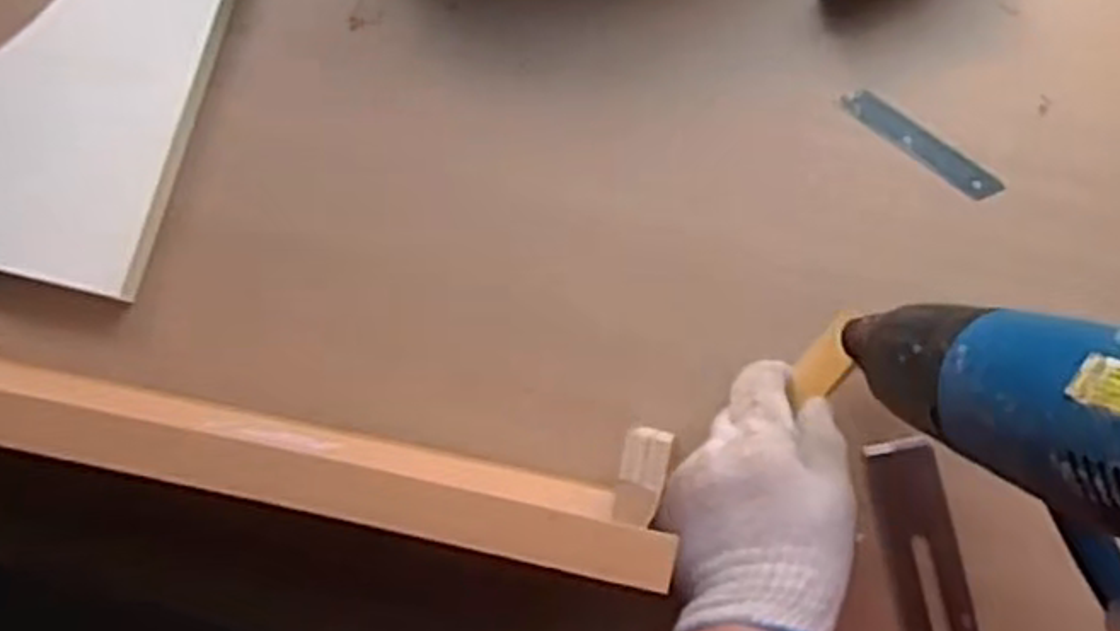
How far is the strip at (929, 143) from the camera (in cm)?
63.5
